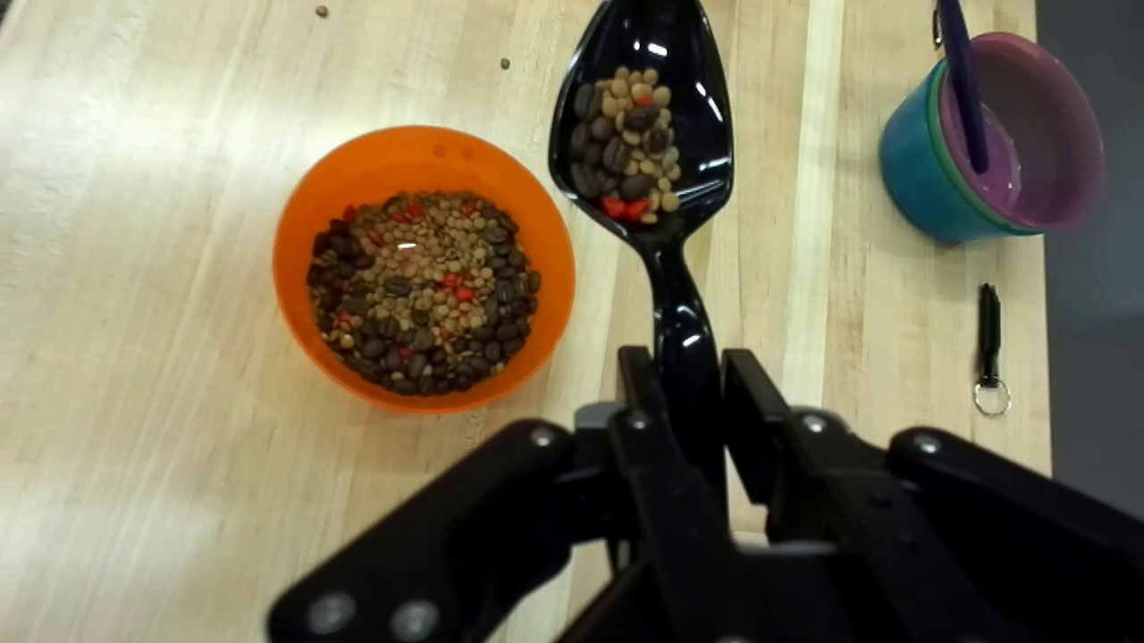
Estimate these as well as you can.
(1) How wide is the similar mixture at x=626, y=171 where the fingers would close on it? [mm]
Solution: 27 mm
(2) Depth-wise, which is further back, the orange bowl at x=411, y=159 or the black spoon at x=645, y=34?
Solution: the orange bowl
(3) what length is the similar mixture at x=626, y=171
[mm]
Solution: 39 mm
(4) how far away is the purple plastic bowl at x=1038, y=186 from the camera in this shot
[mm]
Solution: 415 mm
